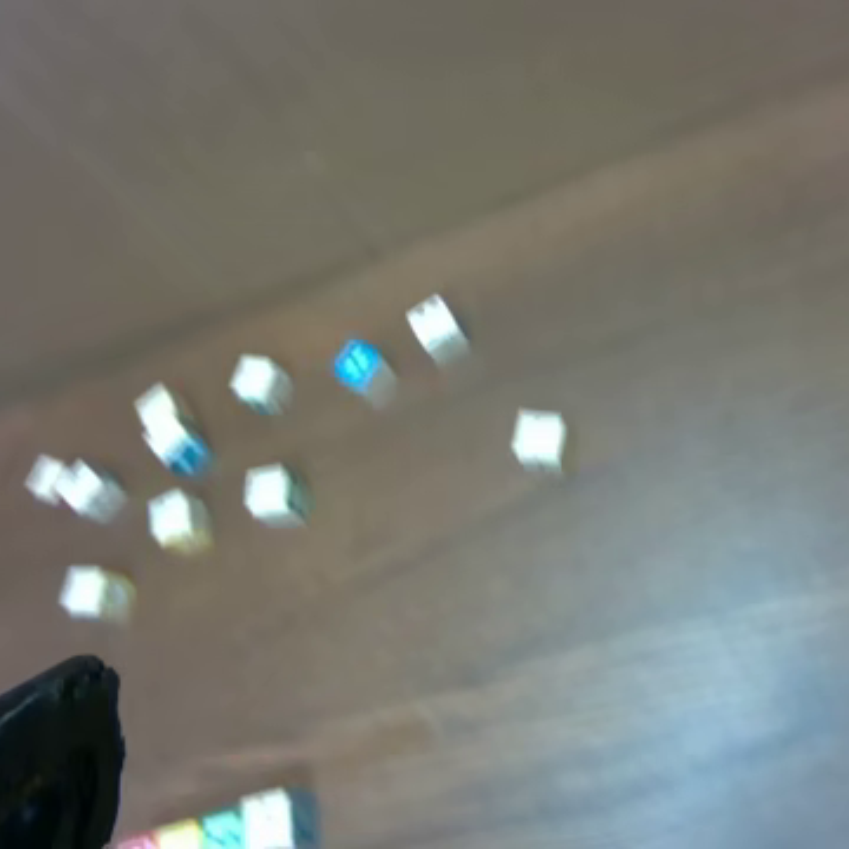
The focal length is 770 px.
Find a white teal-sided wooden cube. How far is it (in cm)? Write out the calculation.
Pixel: (258, 380)
Edges: (234, 370), (289, 398)
Size in pixels = sqrt((289 - 234)^2 + (398 - 370)^2) = 62 px
Real size: about 4.9 cm
Depth = focal length * real size / size in pixels = 770 * 4.9 / 62 = 60.9 cm
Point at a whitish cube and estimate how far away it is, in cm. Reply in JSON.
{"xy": [95, 590], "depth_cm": 57.0}
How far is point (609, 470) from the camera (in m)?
0.52
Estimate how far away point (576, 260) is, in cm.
59.7
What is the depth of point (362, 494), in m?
0.57
